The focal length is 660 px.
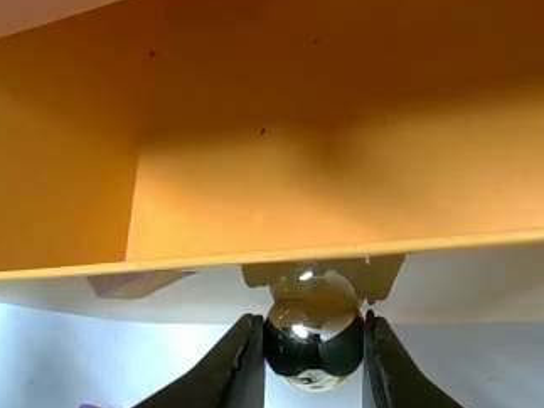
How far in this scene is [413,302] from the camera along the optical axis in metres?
0.161

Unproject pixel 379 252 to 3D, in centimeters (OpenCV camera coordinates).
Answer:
(2.1, 0.9, 12.7)

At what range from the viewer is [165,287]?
169 millimetres

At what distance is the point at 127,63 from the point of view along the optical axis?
273 millimetres

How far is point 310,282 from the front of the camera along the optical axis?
14.1 centimetres

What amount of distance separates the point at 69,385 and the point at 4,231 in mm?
200

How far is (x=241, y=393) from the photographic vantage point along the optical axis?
0.106 meters

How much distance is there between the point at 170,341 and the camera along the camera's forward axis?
35.1 cm

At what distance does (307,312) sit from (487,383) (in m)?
0.141

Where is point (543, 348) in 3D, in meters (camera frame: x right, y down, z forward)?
(0.102, 0.054, 0.236)

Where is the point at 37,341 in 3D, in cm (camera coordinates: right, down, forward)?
(-14.4, 8.5, 41.8)

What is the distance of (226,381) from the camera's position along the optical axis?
10.3cm

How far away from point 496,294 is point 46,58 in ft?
0.571

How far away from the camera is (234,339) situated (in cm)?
12.7

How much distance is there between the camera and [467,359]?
253 mm
